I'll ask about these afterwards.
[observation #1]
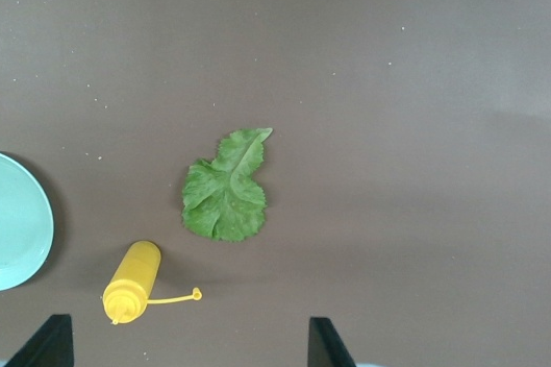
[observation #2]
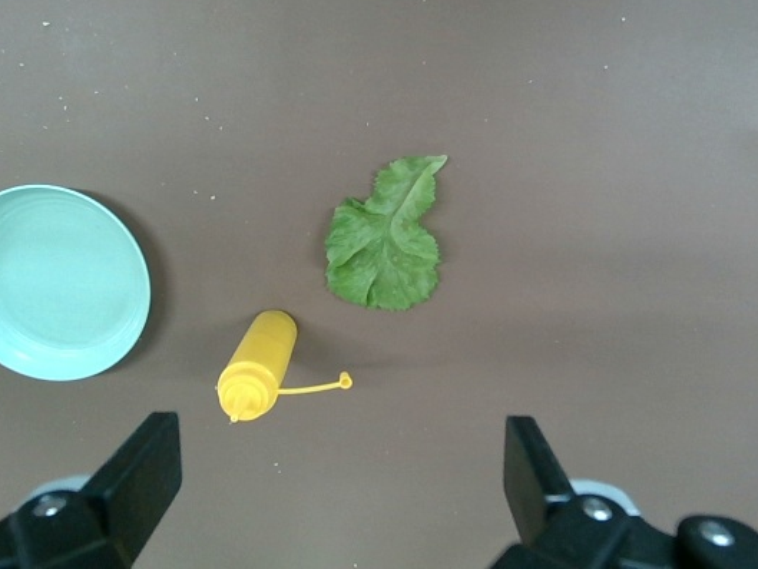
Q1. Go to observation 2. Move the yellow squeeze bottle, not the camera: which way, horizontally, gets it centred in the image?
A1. right

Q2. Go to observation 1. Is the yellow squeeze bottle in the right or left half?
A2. left

